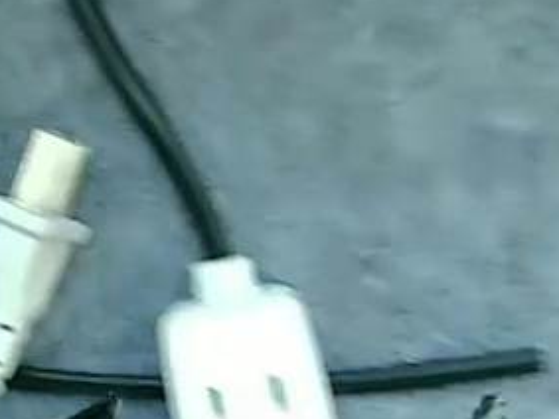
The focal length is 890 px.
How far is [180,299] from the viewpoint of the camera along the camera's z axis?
18.7 centimetres

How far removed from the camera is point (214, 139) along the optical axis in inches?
7.15

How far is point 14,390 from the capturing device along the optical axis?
0.623 feet

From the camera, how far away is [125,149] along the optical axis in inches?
7.16

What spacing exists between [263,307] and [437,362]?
4.2 centimetres

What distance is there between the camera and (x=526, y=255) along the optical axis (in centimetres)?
18.7

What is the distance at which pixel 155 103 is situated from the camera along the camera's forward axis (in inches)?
7.09

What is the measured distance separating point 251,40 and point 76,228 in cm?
5.1

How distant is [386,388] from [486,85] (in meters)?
0.064

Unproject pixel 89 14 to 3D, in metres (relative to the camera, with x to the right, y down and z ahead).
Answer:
(-0.037, -0.038, 0.176)

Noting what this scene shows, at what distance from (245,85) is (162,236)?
0.035m

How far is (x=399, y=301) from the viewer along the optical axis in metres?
0.188

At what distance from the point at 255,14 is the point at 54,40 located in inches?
1.58

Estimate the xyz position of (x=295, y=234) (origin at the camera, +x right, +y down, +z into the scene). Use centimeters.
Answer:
(0.3, 0.5, 18.5)

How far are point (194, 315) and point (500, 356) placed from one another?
0.065 meters

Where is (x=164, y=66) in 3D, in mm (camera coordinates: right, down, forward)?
(-23, -28, 179)

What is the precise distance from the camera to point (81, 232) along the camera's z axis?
7.21 inches

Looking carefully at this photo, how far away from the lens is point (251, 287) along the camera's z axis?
0.178 meters
